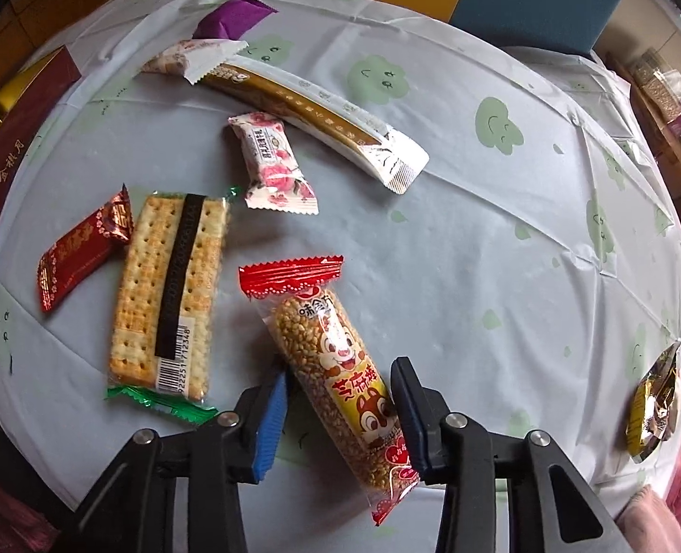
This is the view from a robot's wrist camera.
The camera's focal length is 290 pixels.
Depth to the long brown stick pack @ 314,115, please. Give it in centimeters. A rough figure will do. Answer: Roughly 14 cm.
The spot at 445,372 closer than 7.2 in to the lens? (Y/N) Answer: Y.
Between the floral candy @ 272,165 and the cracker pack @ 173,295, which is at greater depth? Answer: The floral candy.
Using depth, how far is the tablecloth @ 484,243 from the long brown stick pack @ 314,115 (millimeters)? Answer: Roughly 120 mm.
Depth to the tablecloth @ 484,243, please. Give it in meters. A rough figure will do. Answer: Roughly 0.15 m.
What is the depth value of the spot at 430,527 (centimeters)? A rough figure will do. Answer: Roughly 10 cm.
